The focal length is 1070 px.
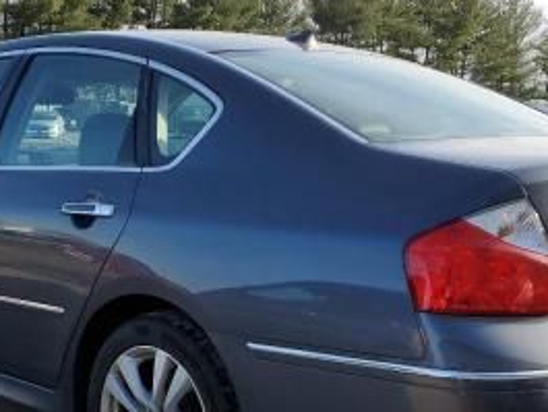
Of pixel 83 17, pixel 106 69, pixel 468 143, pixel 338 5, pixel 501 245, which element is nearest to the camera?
pixel 501 245

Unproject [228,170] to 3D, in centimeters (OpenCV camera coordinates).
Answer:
(-14, -10, 327)

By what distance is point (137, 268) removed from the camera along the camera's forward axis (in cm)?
339

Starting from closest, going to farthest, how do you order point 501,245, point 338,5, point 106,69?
1. point 501,245
2. point 106,69
3. point 338,5

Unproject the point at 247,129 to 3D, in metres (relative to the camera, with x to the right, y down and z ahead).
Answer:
(-0.08, -0.23, 3.30)

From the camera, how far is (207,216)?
3.24 metres

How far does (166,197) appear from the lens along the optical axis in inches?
134

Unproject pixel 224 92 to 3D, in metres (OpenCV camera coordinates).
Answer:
(-0.16, -0.36, 3.44)

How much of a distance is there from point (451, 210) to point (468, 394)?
468 mm

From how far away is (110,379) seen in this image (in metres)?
3.53

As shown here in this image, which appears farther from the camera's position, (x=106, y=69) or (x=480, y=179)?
(x=106, y=69)

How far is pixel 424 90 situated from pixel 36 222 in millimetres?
1466

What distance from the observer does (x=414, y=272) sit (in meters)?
2.76

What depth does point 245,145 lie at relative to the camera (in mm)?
3274

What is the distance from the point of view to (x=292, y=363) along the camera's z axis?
2.96m

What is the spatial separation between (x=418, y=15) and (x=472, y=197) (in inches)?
2897

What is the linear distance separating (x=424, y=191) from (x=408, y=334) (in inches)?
14.8

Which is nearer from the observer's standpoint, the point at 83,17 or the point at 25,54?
the point at 25,54

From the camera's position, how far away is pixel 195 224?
128 inches

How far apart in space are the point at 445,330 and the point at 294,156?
2.36 feet

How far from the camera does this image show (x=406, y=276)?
9.09ft

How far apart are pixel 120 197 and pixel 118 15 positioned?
2150 inches

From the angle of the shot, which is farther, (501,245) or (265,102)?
(265,102)
